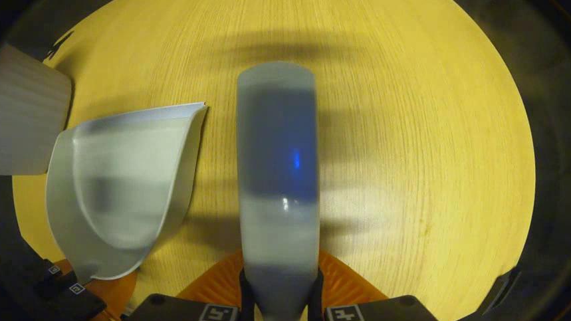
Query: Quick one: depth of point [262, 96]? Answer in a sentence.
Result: From the viewpoint of this photo, point [262, 96] is 89 millimeters away.
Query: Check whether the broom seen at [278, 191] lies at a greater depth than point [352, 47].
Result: no
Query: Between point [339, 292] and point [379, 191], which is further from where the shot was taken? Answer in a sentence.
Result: When point [379, 191] and point [339, 292] are compared by camera distance, the farther is point [379, 191].
